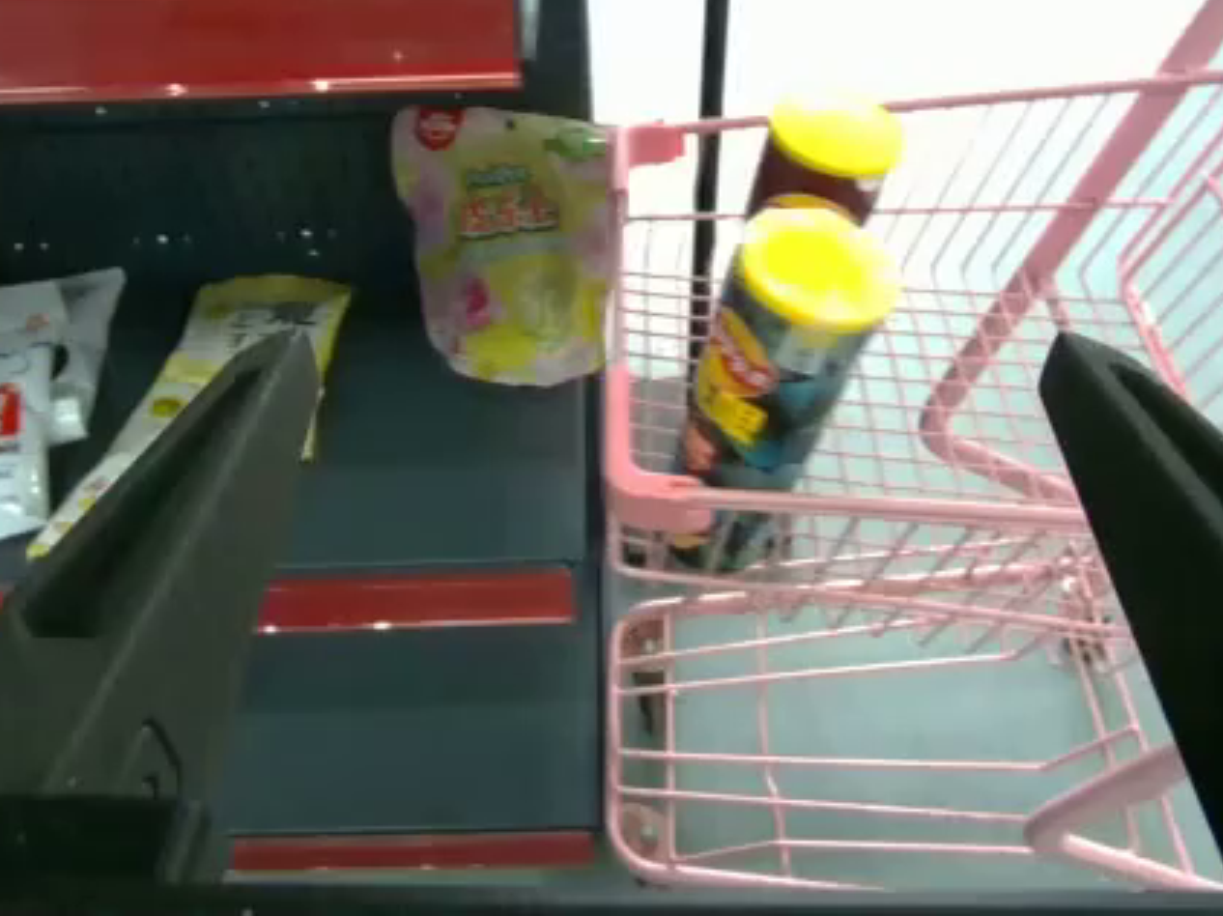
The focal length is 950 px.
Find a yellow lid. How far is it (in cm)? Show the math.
Location: (815, 265)
Edges: (740, 271), (894, 271)
Size in the image = 894 − 740 = 154 px
Physical size ≈ 6.4 cm
Distance from the camera = focal length × physical size ÷ size in the image = 950 × 6.4 ÷ 154 = 39.5 cm
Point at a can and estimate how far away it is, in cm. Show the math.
Location: (833, 137)
Edges: (763, 155), (893, 163)
Size in the image = √((893 − 763)² + (163 − 155)²) = 130 px
Physical size ≈ 6.2 cm
Distance from the camera = focal length × physical size ÷ size in the image = 950 × 6.2 ÷ 130 = 45.3 cm
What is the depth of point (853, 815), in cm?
104.6
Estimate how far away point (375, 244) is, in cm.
79.4
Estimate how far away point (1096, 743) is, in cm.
106.9
